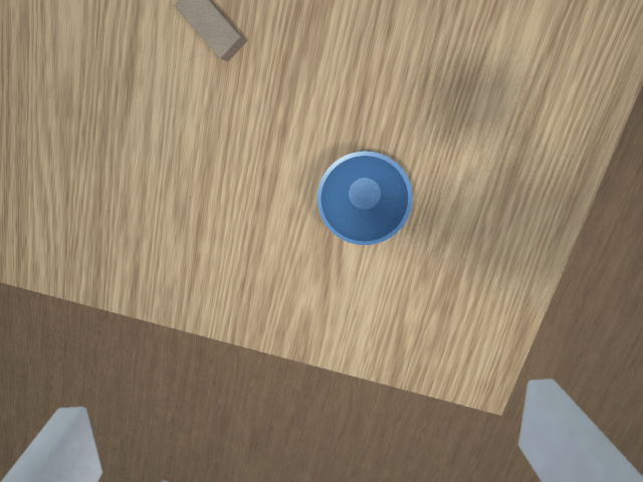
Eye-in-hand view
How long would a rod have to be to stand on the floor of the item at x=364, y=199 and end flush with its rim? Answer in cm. 3.3
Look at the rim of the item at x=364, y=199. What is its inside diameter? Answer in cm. 7.9
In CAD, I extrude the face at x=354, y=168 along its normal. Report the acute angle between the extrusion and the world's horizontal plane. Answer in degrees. 40
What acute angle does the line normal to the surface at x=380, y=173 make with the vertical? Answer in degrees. 48
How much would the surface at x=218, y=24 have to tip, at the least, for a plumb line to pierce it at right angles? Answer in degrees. 0
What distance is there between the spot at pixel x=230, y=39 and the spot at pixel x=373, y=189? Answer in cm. 18.8
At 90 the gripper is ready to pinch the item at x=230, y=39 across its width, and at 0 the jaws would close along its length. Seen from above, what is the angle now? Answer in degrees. 50
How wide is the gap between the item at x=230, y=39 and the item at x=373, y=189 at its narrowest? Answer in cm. 13.8
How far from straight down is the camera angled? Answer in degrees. 17
